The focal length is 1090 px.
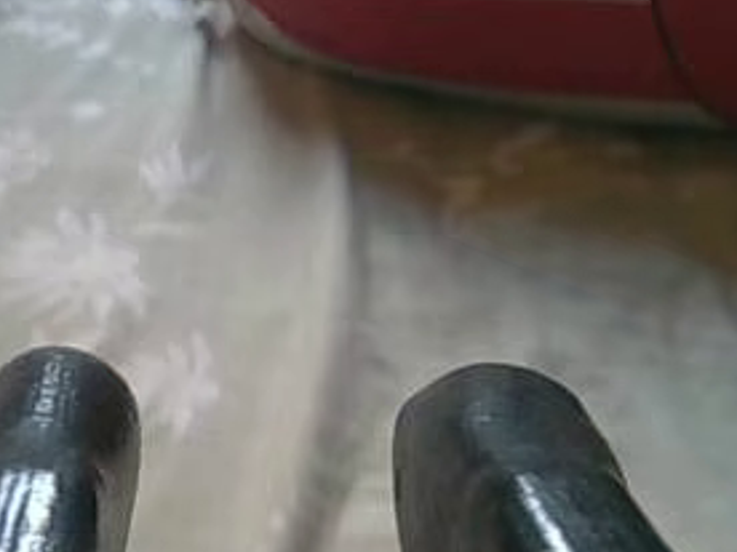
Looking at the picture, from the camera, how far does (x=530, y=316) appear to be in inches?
23.18

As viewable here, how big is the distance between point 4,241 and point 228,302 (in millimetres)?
128

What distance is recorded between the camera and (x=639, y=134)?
74.7cm

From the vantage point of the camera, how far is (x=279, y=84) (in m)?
0.730

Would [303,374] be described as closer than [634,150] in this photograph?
Yes

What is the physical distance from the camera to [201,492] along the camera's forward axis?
1.472 feet

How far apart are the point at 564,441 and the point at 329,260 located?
1.670 feet

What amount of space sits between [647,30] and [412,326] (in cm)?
24.6

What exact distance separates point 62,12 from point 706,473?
0.533m

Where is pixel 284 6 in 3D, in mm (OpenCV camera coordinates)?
(-56, -173, 709)

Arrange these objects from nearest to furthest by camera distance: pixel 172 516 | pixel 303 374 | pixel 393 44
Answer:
1. pixel 172 516
2. pixel 303 374
3. pixel 393 44

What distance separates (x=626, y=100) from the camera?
71.7 cm

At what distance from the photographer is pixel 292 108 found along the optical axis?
28.00 inches

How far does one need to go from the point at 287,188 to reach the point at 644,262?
20.7 cm

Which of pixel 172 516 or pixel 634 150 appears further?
pixel 634 150

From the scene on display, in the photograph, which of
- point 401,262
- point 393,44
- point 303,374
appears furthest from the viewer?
point 393,44

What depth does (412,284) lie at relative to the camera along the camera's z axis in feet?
1.941

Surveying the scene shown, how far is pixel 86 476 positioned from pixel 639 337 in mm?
539

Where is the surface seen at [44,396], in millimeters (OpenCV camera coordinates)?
(-27, 10, 86)

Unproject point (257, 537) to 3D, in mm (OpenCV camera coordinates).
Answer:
(-45, 107, 434)

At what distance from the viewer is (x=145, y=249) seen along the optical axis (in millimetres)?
575

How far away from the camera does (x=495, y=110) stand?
2.449ft
